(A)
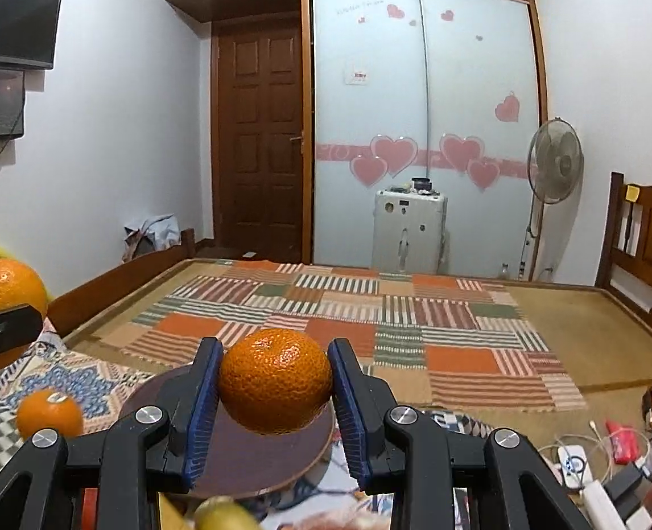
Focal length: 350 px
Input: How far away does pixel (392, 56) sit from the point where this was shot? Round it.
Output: Pixel (392, 56) sits about 1.9 meters away.
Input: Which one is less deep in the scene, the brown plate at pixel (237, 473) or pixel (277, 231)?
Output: I'd say the brown plate at pixel (237, 473).
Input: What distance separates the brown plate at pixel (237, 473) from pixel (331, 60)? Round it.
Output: Close to 2.2 meters.
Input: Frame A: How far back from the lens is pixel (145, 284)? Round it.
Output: 1.1 meters from the camera.
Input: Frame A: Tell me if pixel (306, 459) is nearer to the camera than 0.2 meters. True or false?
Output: False
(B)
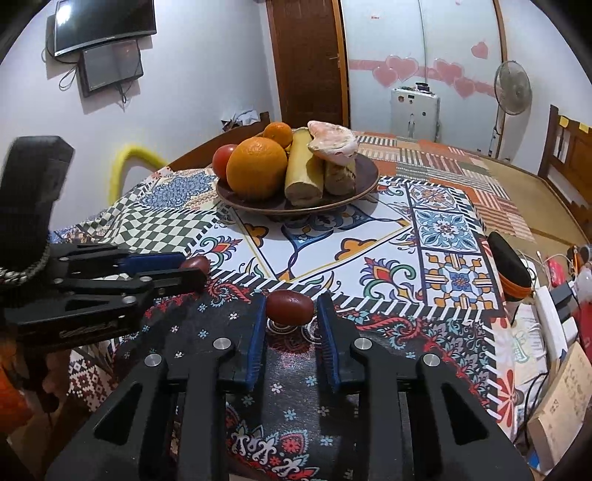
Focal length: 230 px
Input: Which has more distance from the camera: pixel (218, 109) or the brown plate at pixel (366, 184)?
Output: Pixel (218, 109) is further.
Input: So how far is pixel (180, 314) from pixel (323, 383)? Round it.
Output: Around 0.1 meters, point to point.
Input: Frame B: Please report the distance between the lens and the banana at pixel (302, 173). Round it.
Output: It's roughly 0.2 meters from the lens.
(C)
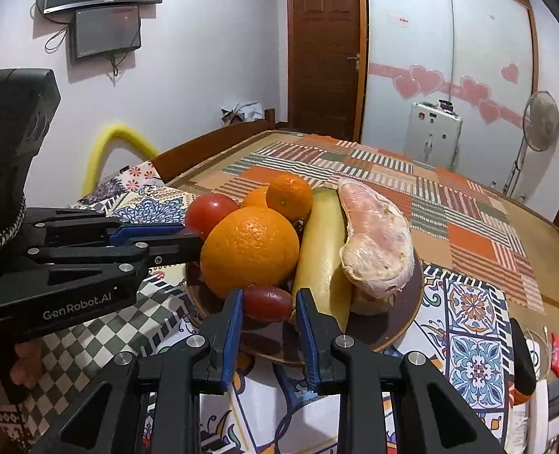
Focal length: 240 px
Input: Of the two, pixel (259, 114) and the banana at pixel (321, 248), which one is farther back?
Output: The farther one is pixel (259, 114).
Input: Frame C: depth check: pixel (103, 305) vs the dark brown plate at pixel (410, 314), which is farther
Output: The dark brown plate at pixel (410, 314) is more distant.
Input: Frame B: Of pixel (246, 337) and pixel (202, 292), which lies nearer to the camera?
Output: Pixel (246, 337) is closer.
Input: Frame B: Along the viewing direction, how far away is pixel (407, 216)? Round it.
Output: 0.2 meters, roughly.
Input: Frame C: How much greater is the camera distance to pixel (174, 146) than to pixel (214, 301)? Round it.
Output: 1.3 meters.
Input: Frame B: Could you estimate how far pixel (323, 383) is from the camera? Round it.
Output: It's 0.1 meters away.
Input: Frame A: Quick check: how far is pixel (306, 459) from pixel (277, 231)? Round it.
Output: 2.7 meters
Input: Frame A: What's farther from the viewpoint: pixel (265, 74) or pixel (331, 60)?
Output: Pixel (265, 74), it's more distant.
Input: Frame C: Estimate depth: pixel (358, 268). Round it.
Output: Maybe 0.1 meters.
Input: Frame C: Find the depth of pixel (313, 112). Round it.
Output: Approximately 2.5 meters.
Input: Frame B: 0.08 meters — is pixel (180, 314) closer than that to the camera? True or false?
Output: False
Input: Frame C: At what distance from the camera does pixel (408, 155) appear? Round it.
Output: The camera is 1.5 meters from pixel (408, 155).
